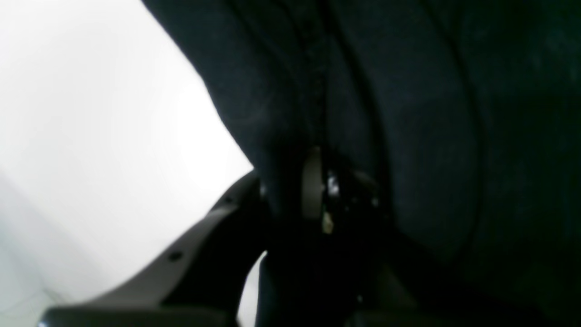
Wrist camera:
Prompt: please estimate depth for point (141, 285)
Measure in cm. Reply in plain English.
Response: Around 5.2 centimetres.

